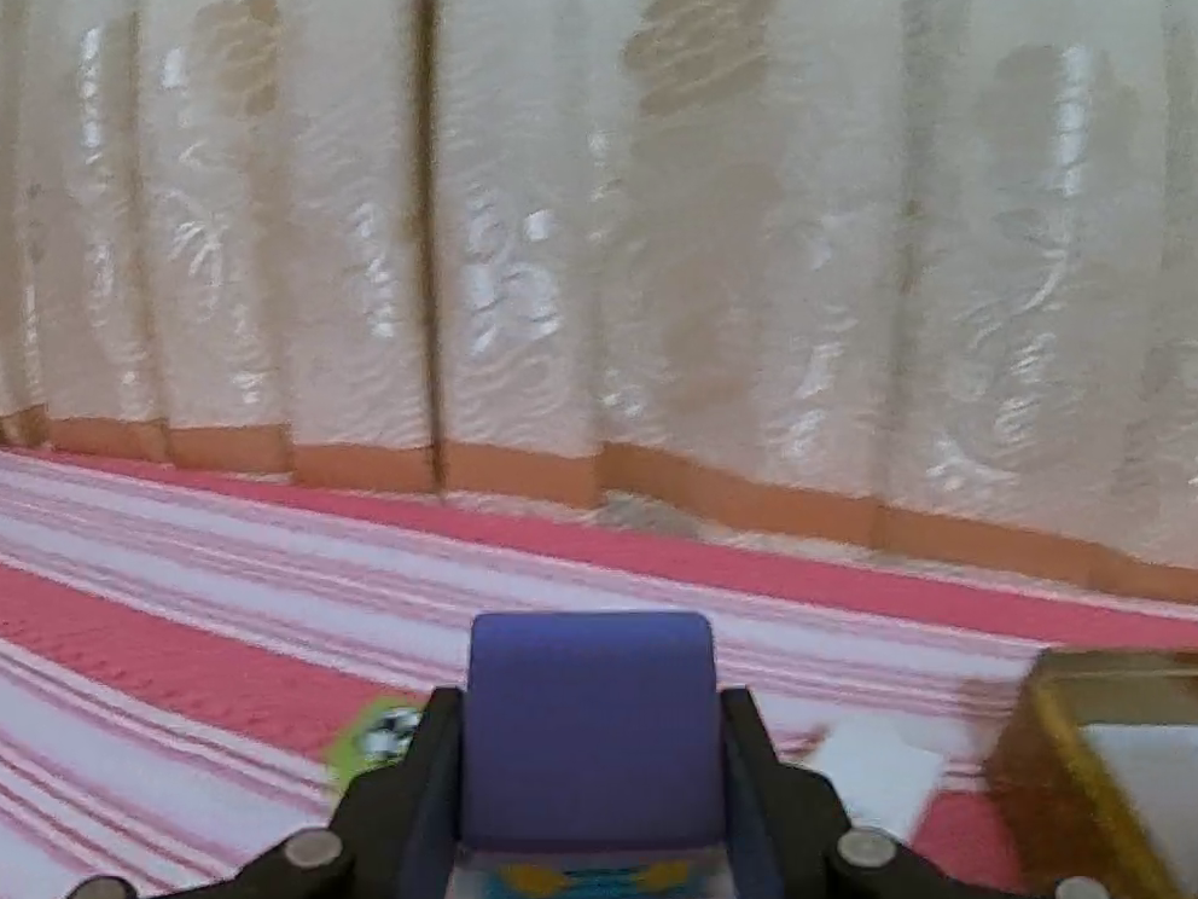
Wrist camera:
Verify: width of the purple block near x=593, y=746 > 9 cm? Write 1 for yes and 0 for no.
=> 0
